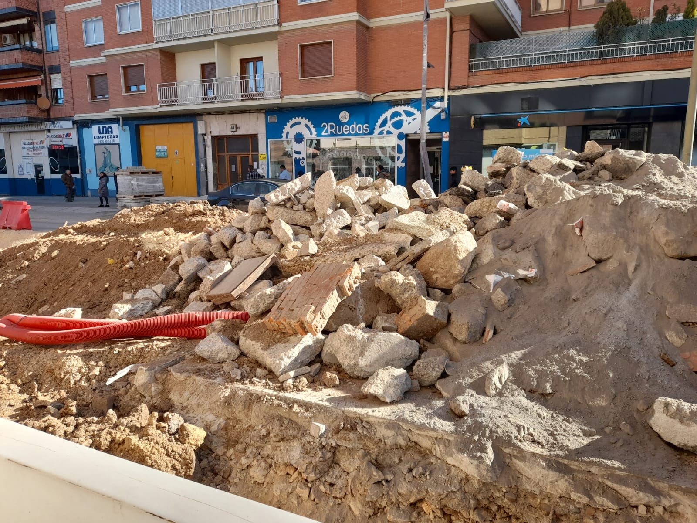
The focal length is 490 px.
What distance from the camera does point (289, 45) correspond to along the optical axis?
20.3 metres

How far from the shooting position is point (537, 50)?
54.9ft

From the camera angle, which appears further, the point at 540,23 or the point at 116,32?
the point at 116,32

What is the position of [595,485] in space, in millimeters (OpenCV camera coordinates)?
(1376, 1250, 2756)

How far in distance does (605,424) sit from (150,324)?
4.09m

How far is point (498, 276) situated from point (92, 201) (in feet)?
86.7

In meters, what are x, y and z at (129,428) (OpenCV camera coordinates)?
(-1.61, 1.23, 3.63)

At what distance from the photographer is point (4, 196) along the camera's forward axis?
99.4 ft

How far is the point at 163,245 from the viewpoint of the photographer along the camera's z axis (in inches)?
315

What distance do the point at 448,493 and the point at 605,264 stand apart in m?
2.34

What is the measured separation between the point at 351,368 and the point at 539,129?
16246mm

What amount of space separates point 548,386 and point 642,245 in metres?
1.56

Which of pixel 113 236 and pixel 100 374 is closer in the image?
pixel 100 374

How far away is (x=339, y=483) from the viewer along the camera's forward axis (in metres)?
3.21

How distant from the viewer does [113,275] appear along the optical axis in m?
7.41

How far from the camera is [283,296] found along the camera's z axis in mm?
4508

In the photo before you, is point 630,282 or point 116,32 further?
point 116,32

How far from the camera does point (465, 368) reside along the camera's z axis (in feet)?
12.1

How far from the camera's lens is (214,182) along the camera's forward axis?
78.8ft

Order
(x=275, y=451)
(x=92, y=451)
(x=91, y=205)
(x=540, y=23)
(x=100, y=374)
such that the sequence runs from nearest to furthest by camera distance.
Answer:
(x=92, y=451), (x=275, y=451), (x=100, y=374), (x=540, y=23), (x=91, y=205)

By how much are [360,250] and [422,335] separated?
1.75 meters

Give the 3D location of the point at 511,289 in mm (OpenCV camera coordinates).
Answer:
(1410, 240, 4285)

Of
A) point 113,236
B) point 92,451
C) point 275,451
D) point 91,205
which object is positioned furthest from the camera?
point 91,205
